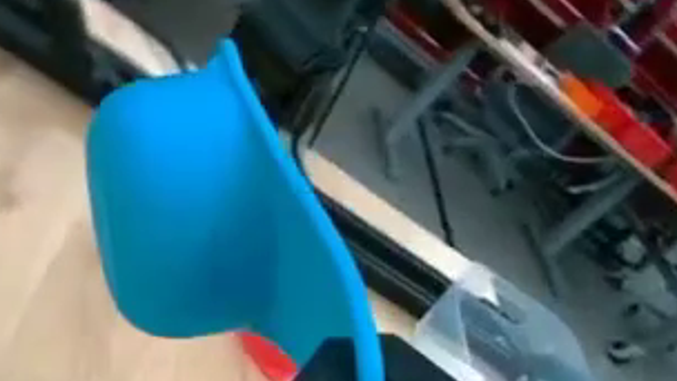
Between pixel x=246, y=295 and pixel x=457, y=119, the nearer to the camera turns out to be pixel x=246, y=295.
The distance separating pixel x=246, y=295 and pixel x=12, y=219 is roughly 33.0 cm.
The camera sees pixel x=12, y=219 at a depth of 41.4 cm.
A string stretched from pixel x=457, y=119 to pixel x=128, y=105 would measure 371.0 cm.
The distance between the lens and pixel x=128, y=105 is 13.9 cm.
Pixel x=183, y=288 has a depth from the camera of 13.5 cm.
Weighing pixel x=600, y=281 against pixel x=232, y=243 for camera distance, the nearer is pixel x=232, y=243.
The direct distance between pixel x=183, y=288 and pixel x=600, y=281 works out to 411.6 cm.
